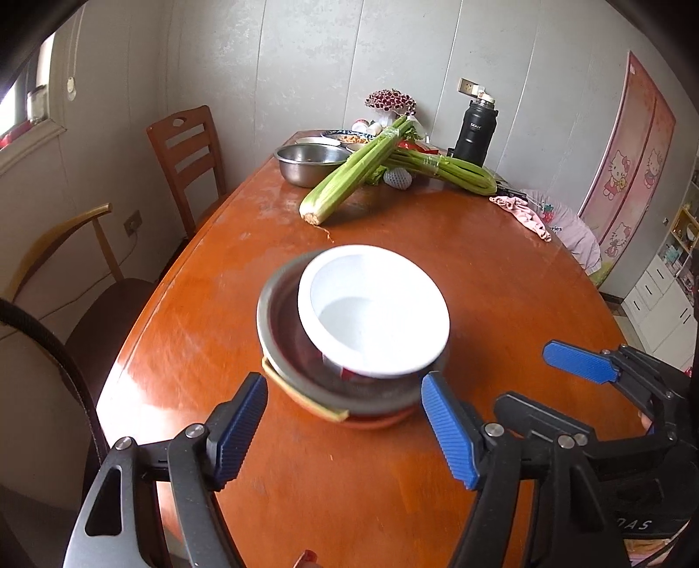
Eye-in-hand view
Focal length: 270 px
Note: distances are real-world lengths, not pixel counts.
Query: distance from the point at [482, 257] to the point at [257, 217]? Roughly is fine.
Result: Around 39 cm
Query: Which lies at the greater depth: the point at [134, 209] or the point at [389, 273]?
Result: The point at [134, 209]
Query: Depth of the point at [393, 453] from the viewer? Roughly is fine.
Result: Around 20 cm
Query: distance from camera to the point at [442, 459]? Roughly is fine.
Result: Around 19 cm
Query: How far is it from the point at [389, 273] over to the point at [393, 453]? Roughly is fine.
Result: Around 15 cm
